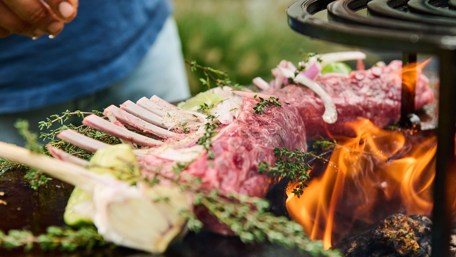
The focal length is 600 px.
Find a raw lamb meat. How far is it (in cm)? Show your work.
Position in the image: (183, 147)
Endpoints: (59, 133), (303, 149)
Span in the image = √((303 − 59)² + (149 − 133)²) = 245 px
Real span ≈ 16.6 cm
Distance from the camera = focal length × real span ÷ span in the image = 600 × 16.6 ÷ 245 = 40.7 cm
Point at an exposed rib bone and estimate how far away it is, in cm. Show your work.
Position in the image: (119, 131)
Endpoints: (83, 119), (160, 145)
Span in the image = √((160 − 83)² + (145 − 119)²) = 81 px
Real span ≈ 5.7 cm
Distance from the camera = focal length × real span ÷ span in the image = 600 × 5.7 ÷ 81 = 42.2 cm
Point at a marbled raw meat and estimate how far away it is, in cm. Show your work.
Position in the image: (355, 98)
Endpoints: (266, 93), (429, 88)
Span in the image = √((429 − 266)² + (93 − 88)²) = 163 px
Real span ≈ 14.9 cm
Distance from the camera = focal length × real span ÷ span in the image = 600 × 14.9 ÷ 163 = 54.8 cm
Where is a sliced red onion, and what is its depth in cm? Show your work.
Position in the image: (322, 95)
Endpoints: (301, 73), (336, 120)
Span in the image = √((336 − 301)² + (120 − 73)²) = 59 px
Real span ≈ 5.0 cm
Distance from the camera = focal length × real span ÷ span in the image = 600 × 5.0 ÷ 59 = 50.8 cm
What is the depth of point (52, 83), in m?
0.65
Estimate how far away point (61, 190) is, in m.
0.42
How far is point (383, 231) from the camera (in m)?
0.46
